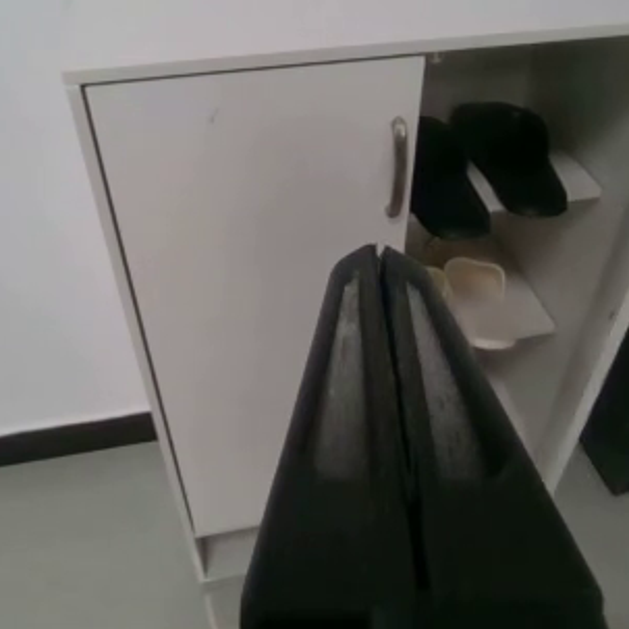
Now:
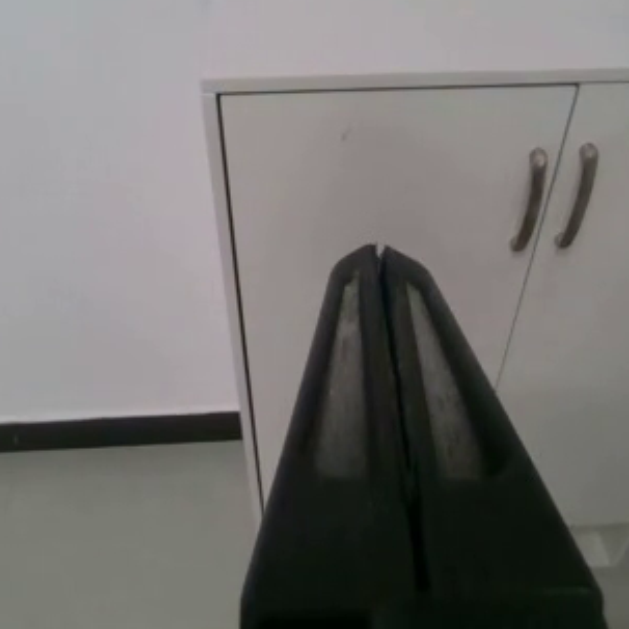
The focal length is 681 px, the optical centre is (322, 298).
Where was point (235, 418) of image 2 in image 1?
[148, 419]
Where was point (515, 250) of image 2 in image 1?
[391, 216]
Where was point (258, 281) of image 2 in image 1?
[147, 268]
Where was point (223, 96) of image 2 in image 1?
[87, 87]
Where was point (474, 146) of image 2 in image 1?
[337, 120]
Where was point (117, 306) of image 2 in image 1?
[19, 315]
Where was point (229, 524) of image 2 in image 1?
[158, 522]
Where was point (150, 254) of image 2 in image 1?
[47, 259]
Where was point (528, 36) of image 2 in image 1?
[378, 14]
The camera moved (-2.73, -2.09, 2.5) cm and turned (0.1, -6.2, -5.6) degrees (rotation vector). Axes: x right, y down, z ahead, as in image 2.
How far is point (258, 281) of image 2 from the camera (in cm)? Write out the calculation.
Same point in image 1: (147, 268)
Lens distortion: small
Without the rotation = (147, 268) rotated by (-0.1, 6.2, 5.6) degrees = (227, 257)
Shift in x = 227 - 258 = -31 px
Pixels from centre = 227 - 322 = -95 px
Depth = (focal length × move right - pixels from centre × move ahead) / shift = (681 × (-2.73) - (-95) × 2.5) / (-31) = (-1859.13 - (-237.5)) / (-31) = -1621.63 / (-31) = 52.3 cm
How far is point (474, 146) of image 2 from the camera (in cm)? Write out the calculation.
Same point in image 1: (337, 120)
Lens distortion: small
Without the rotation = (337, 120) rotated by (-0.1, 6.2, 5.6) degrees = (429, 126)
Shift in x = 429 - 474 = -45 px
Pixels from centre = 429 - 322 = 107 px
Depth = (focal length × move right - pixels from centre × move ahead) / shift = (681 × (-2.73) - 107 × 2.5) / (-45) = (-1859.13 - 267.5) / (-45) = -2126.63 / (-45) = 47.3 cm
